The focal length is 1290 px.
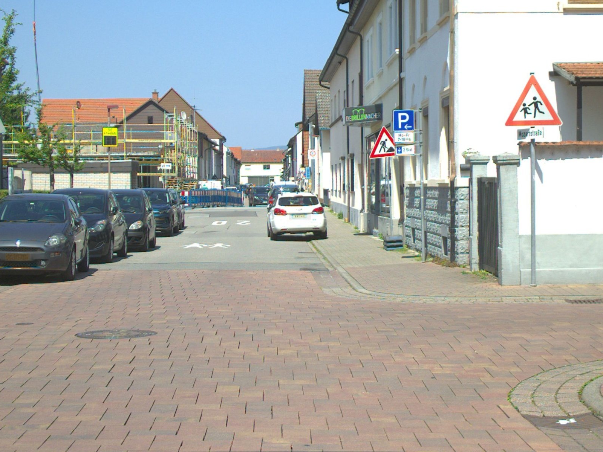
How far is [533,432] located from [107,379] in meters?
3.58

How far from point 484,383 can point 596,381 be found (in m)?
0.88

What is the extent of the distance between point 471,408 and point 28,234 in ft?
44.4

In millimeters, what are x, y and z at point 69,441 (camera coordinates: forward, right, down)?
(7959, -1428, 1320)

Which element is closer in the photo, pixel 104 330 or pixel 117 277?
pixel 104 330

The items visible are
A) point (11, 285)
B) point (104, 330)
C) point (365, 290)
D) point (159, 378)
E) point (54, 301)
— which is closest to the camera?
point (159, 378)

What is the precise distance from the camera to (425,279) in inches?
811

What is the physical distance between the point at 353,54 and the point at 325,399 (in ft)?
146

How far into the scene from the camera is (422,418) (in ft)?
29.4

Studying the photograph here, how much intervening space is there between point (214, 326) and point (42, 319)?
2441mm

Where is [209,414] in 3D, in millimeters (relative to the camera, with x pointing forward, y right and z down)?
(8869, -631, 1285)

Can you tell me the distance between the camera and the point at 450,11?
25129mm

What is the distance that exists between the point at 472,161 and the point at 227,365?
492 inches

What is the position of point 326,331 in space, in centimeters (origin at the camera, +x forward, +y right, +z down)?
(1313, 25, 106)

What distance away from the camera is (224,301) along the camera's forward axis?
56.4ft

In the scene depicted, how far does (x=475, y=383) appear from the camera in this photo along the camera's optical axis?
10236 millimetres

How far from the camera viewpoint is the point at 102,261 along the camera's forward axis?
27734 millimetres

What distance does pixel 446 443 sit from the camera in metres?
8.05

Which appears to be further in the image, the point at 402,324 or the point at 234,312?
the point at 234,312

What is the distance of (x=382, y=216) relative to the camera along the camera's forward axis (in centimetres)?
4209

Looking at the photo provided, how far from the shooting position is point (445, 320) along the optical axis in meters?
14.0

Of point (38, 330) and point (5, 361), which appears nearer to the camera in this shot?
point (5, 361)

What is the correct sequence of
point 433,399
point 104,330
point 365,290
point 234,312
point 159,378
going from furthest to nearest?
point 365,290 > point 234,312 > point 104,330 > point 159,378 > point 433,399
